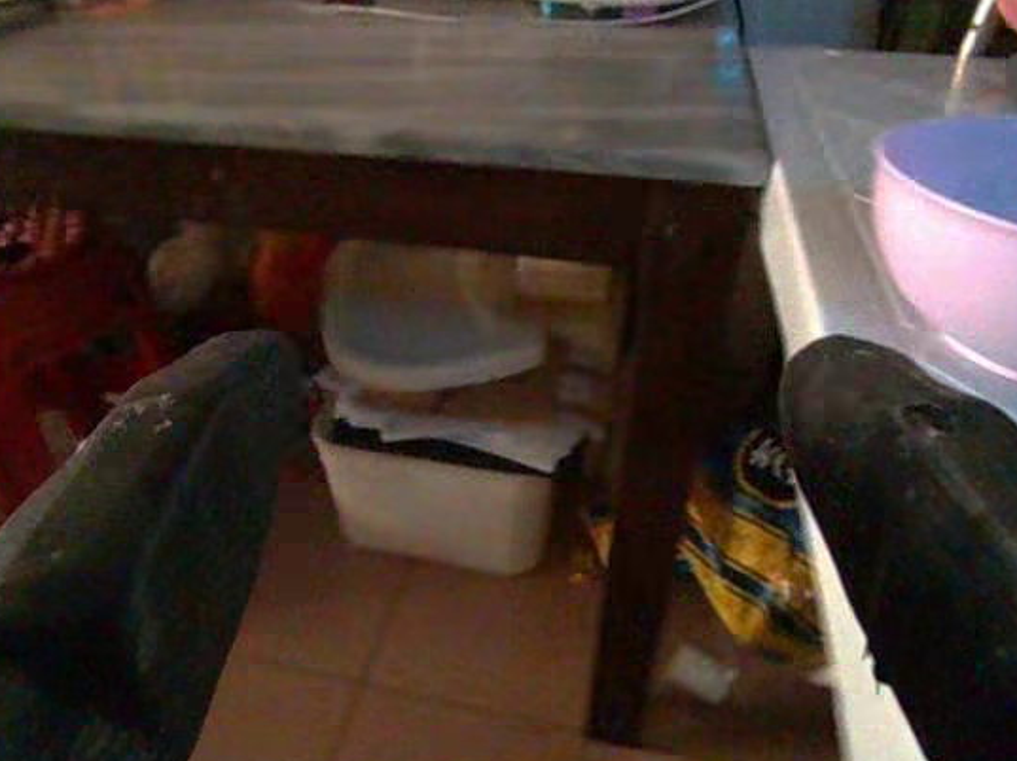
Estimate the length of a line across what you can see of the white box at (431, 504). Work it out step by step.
Real span ≈ 29.1 cm
Endpoints: (327, 474), (546, 539)
Span in the image = √((546 − 327)² + (539 − 474)²) = 228 px
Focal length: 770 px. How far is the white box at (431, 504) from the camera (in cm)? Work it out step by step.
Distance from the camera = focal length × real span ÷ span in the image = 770 × 29.1 ÷ 228 = 98.3 cm
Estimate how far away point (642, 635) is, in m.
0.74
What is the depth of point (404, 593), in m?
0.99
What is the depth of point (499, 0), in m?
0.84
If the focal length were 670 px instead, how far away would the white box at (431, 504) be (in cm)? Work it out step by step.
Distance from the camera = focal length × real span ÷ span in the image = 670 × 29.1 ÷ 228 = 85.5 cm
